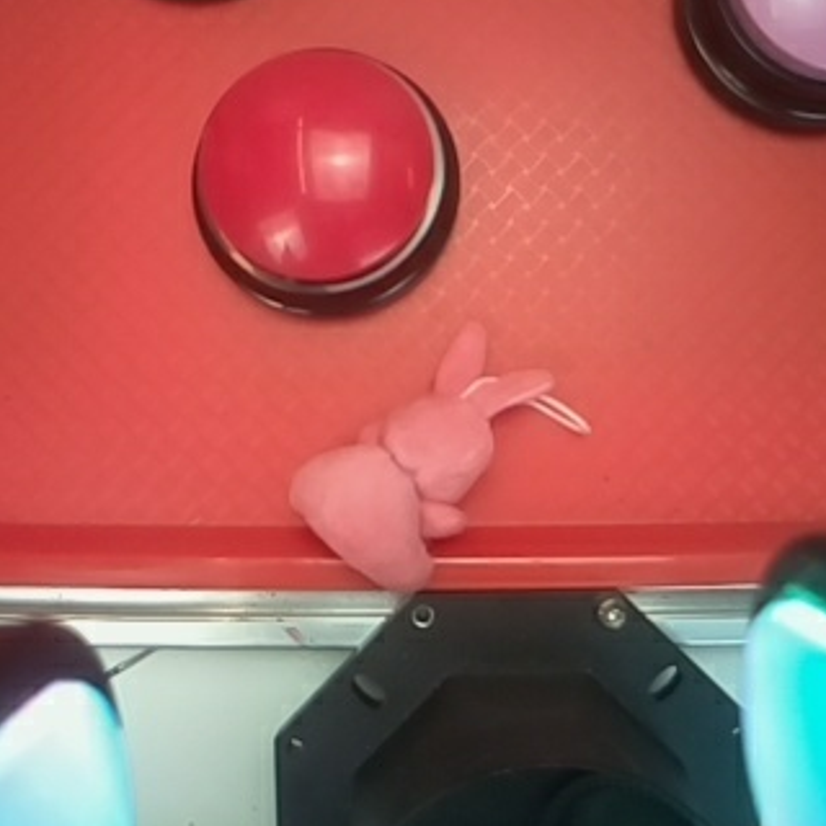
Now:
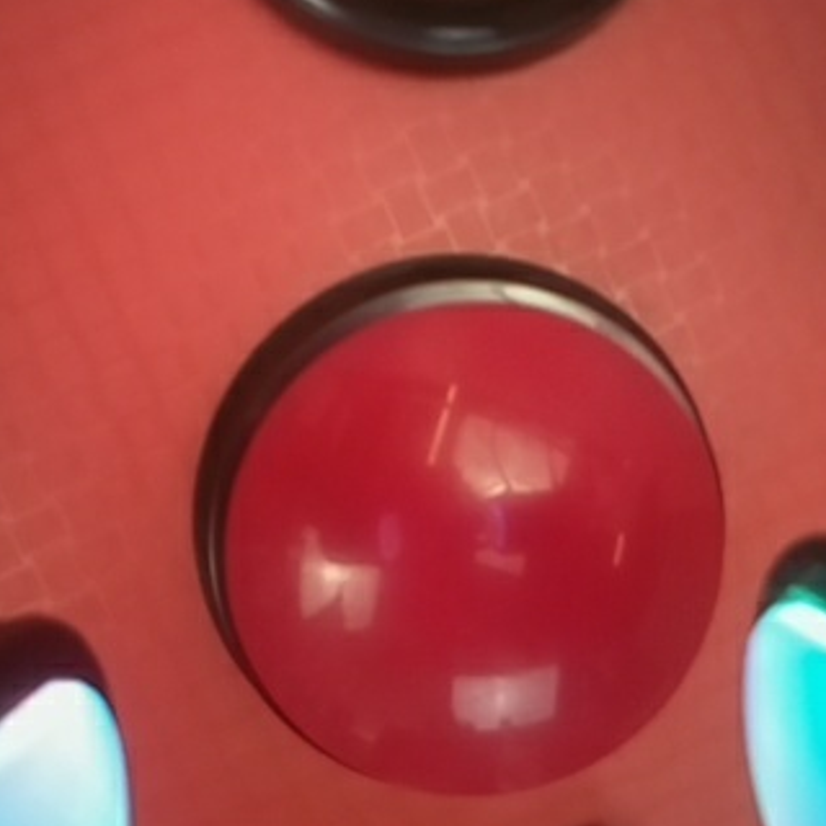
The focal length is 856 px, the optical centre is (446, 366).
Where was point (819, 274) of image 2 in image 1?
[474, 10]
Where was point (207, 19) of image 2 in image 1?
[131, 13]
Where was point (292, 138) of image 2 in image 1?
[191, 50]
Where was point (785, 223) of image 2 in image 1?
out of view
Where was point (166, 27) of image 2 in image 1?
[114, 25]
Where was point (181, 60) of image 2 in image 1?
[126, 37]
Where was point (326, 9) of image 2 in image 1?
out of view
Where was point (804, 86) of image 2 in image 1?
out of view
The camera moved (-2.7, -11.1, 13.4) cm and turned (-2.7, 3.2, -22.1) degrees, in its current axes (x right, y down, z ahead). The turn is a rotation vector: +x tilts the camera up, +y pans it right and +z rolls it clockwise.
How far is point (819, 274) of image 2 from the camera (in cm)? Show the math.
In image 1: (474, 10)
Lens distortion: small
Without the rotation = (474, 10) rotated by (2.7, -3.2, 22.1) degrees = (569, -7)
Disparity in y = -7 − 274 = -281 px
Pixels from centre = -7 − 366 = -373 px
Depth = (focal length × move down − pixels from centre × move ahead) / disparity = (856 × (-11.1) − (-373) × 13.4) / (-281) = (-9501.6 − (-4998.2)) / (-281) = -4503.4 / (-281) = 16.0 cm
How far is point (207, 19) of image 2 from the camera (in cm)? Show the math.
In image 1: (131, 13)
Lens distortion: small
Without the rotation = (131, 13) rotated by (2.7, -3.2, 22.1) degrees = (241, -148)
Disparity in y = -148 − 19 = -167 px
Pixels from centre = -148 − 366 = -514 px
Depth = (focal length × move down − pixels from centre × move ahead) / disparity = (856 × (-11.1) − (-514) × 13.4) / (-167) = (-9501.6 − (-6887.6)) / (-167) = -2614 / (-167) = 15.7 cm
